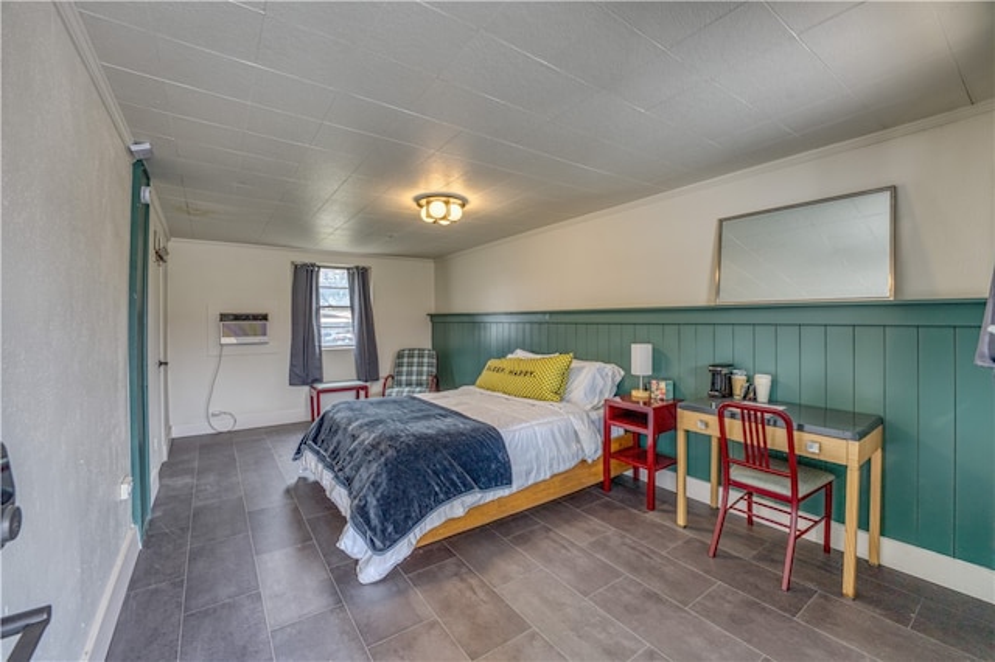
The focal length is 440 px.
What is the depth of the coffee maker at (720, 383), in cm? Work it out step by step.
Edge pixels: (720, 363), (720, 398)
Real size ≈ 23.2 cm
Size in the image = 398 - 363 = 35 px
Depth = focal length × real size / size in the image = 440 × 23.2 / 35 = 291.7 cm
